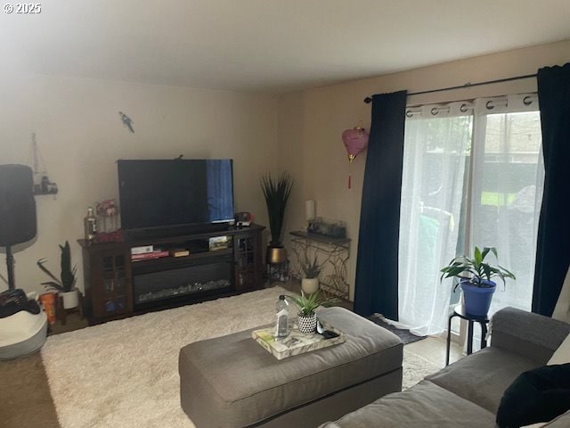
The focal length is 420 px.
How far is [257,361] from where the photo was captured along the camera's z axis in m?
2.15

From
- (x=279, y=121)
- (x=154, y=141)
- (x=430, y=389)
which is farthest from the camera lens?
(x=279, y=121)

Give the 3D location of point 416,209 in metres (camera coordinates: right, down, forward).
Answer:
(1.14, -0.03, 3.62)

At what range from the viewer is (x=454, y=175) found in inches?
129

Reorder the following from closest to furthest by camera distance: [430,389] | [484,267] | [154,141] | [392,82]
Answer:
1. [430,389]
2. [484,267]
3. [392,82]
4. [154,141]

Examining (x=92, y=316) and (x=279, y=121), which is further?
(x=279, y=121)

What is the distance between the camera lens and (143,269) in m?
4.06

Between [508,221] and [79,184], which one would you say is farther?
[79,184]

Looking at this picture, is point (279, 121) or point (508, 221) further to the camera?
point (279, 121)

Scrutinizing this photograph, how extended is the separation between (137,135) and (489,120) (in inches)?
130

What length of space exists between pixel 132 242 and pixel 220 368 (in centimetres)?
217

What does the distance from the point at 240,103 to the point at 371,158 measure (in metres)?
1.95

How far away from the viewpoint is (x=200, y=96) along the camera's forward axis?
15.4ft

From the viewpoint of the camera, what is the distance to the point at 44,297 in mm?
3740

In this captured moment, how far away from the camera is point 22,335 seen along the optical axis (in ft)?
10.2

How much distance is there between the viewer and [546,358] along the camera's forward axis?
2176 millimetres

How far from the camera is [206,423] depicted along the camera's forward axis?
6.84ft

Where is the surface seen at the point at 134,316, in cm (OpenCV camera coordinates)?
(-141, 97, 392)

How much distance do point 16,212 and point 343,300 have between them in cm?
317

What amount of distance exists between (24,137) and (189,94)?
5.47 feet

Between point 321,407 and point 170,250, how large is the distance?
100 inches

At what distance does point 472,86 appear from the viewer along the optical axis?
123 inches

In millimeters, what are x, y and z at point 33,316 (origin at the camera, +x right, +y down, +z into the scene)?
(-1957, 793, 3234)
